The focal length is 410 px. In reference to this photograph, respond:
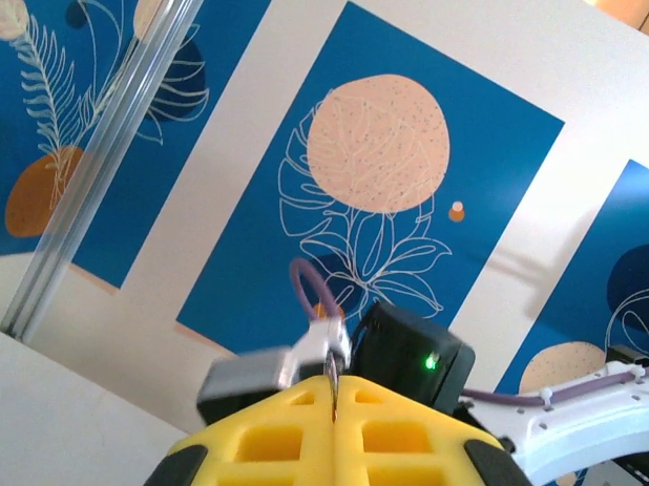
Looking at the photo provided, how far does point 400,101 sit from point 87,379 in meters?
0.690

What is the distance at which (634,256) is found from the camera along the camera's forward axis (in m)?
0.686

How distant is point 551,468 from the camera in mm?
296

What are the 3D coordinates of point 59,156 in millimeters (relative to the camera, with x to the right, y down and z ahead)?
(-400, -130, 622)

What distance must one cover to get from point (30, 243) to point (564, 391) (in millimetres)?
755

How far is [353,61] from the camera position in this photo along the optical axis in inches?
27.08

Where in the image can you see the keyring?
(332,374)

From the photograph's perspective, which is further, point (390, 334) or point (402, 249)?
point (402, 249)

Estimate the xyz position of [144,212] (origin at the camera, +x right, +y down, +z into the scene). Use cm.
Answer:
(-30.9, -5.2, 71.1)

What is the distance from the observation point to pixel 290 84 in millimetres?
693

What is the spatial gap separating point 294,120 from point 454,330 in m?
0.448

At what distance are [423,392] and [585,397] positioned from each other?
17.8cm

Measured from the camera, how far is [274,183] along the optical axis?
2.302 feet

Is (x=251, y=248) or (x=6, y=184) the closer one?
(x=6, y=184)

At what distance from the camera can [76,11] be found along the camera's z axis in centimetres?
51.9

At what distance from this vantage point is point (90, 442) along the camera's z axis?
54.4cm

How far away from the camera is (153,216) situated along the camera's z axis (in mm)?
711

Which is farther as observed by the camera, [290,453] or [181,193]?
[181,193]
